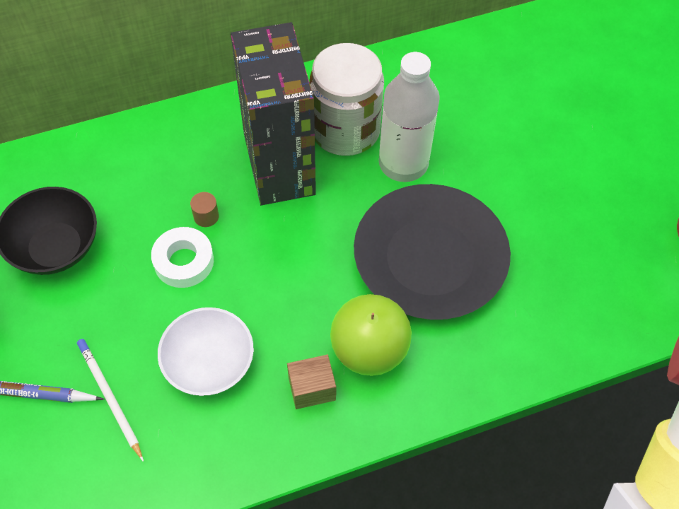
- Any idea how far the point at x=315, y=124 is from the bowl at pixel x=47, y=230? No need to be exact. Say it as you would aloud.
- thirty-two centimetres
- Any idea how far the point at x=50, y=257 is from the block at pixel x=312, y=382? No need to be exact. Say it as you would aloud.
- thirty-three centimetres
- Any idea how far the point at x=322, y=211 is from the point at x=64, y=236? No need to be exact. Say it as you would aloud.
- twenty-nine centimetres
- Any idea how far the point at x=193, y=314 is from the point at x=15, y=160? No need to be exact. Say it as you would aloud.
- thirty-one centimetres
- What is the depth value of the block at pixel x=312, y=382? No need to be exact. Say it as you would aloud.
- eighty-eight centimetres
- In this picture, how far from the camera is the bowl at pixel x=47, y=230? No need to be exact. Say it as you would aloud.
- one hundred centimetres
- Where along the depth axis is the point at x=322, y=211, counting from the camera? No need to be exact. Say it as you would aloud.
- one hundred two centimetres
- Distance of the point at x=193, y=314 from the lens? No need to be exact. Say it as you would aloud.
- ninety-two centimetres
